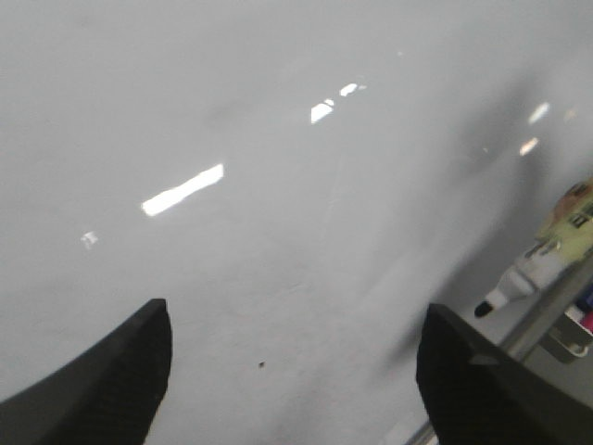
Query: Which one is more distant from the lens: the point at (539, 287) or the point at (342, 177)?
Result: The point at (342, 177), it's more distant.
Query: Estimate depth: the marker located at (532, 269).
Result: Around 198 millimeters.
Query: Would the point at (287, 118) be farther from the viewpoint than the point at (98, 267)?
Result: yes
Query: How far is the board located at (278, 140) from where the picture was taken?
Result: Roughly 219 millimeters.
Query: How far off is the point at (207, 319) from whoever took this picture?
Result: Close to 207 millimeters.
Query: The point at (404, 146) is how far from the camera?
Result: I'd say 253 millimeters.
